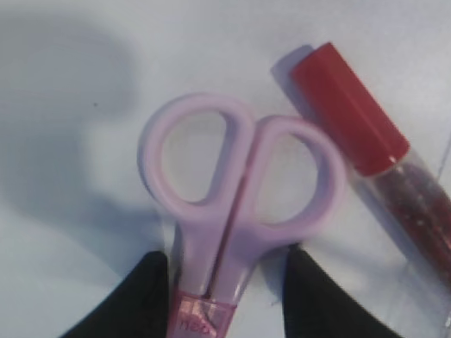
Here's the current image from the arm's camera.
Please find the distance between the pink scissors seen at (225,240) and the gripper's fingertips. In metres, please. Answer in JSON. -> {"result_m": 0.014}
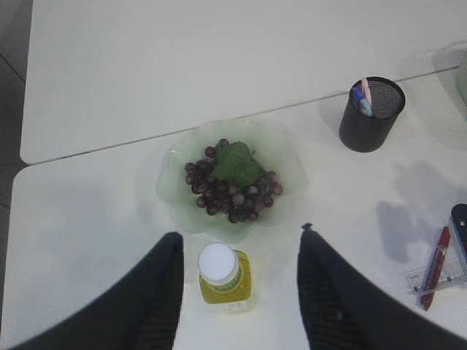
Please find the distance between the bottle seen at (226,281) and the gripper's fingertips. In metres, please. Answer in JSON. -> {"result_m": 0.250}
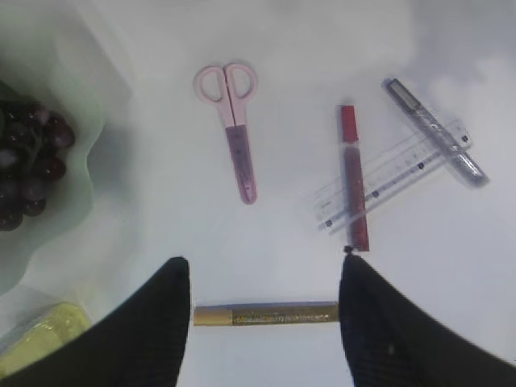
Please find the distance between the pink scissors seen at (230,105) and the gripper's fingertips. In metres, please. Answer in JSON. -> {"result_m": 0.249}
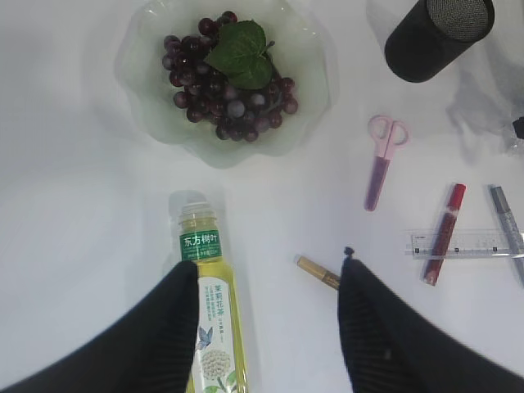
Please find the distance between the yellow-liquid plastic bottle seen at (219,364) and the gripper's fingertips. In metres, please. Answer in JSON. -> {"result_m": 0.290}
